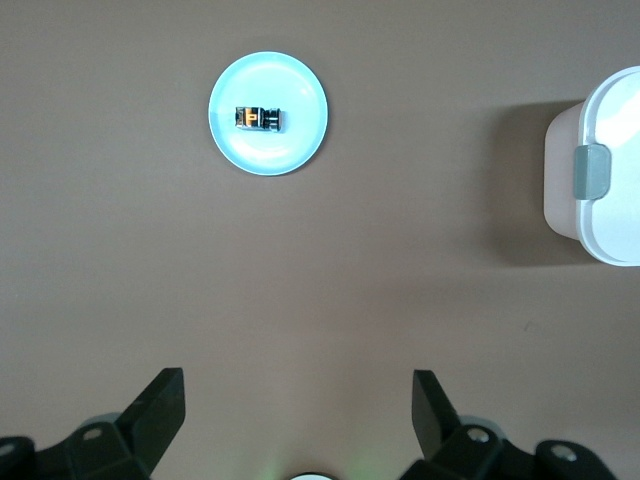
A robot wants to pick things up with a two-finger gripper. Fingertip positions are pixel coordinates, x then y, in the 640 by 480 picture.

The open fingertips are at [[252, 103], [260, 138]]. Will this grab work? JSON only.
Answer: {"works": true}

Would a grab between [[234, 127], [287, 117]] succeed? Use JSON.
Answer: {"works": true}

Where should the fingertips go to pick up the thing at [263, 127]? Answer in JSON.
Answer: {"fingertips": [[260, 103], [260, 137]]}

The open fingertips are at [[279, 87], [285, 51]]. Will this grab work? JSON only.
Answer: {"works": true}

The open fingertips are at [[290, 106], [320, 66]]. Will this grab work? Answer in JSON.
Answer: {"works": true}

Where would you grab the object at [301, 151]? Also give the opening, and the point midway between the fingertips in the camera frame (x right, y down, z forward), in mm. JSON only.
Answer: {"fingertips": [[289, 95], [316, 68]], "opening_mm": 58, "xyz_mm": [-32, -250, 598]}

